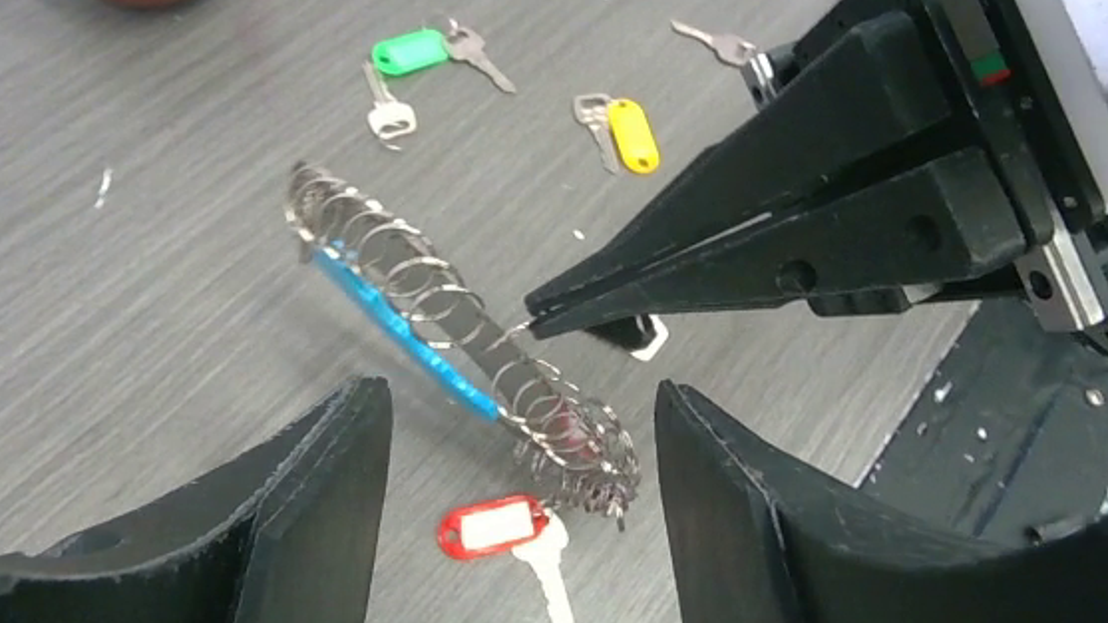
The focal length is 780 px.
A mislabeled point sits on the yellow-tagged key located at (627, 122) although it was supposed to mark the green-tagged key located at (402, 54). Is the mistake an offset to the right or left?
Right
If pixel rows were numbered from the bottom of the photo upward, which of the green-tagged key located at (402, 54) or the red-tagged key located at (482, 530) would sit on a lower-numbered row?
The red-tagged key
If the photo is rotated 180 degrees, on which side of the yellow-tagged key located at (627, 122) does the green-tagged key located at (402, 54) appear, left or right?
Right
